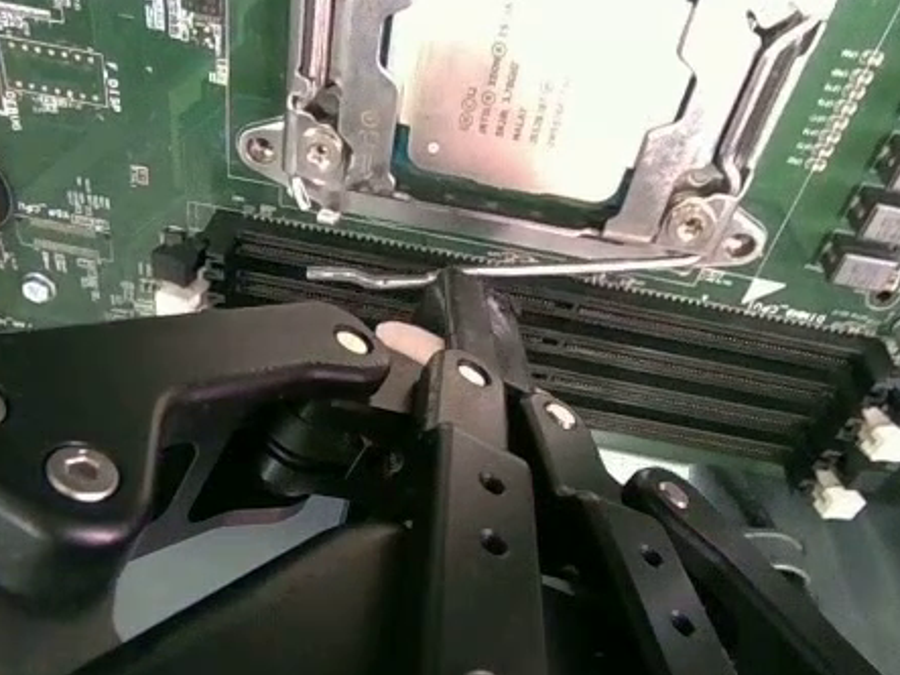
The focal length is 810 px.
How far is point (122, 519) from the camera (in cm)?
6.8
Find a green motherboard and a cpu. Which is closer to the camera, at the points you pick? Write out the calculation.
Green motherboard: at (47, 80), depth ≈ 15.3 cm
Cpu: at (563, 59), depth ≈ 13.0 cm
Compare the depths: 13.0 < 15.3
Closer to the camera: cpu
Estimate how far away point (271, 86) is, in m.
0.148
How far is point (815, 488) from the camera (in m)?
0.180
